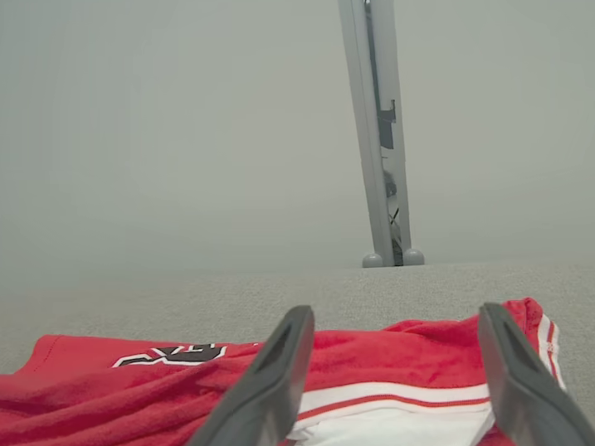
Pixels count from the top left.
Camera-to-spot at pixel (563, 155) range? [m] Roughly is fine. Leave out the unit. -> 0.61
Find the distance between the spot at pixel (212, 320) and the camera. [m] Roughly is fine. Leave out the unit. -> 0.40
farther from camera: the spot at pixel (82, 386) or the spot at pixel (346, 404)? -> spot at pixel (82, 386)
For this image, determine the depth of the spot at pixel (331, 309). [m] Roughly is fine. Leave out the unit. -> 0.38
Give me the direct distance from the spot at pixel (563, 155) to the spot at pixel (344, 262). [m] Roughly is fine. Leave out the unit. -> 0.42
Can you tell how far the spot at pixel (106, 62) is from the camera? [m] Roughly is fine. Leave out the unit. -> 0.74
